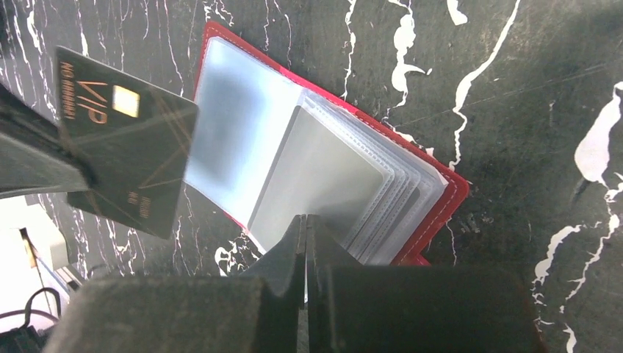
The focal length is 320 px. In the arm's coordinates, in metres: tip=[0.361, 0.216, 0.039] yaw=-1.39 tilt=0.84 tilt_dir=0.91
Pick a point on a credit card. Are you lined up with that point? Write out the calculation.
Credit card: pixel (121, 140)
Where the gripper would land if lowered straight down: (326, 201)
Gap right in the image ≈ -0.055 m
Gap up in the image ≈ 0.038 m
Image right, in the arm's axes = (cos(yaw), sin(yaw)) = (cos(-1.39), sin(-1.39)) = (0.180, -0.984)
Image up, in the arm's axes = (-sin(yaw), cos(yaw)) = (0.984, 0.180)
Move = gap right * image right + gap up * image up = -0.055 * (0.180, -0.984) + 0.038 * (0.984, 0.180) = (0.027, 0.061) m
Target = tip + move = (0.361, 0.216) + (0.027, 0.061) = (0.388, 0.277) m
Distance to move = sqrt(0.027^2 + 0.061^2) = 0.067 m
Lined up (within 0.02 m)? 0.067 >= 0.02, so no
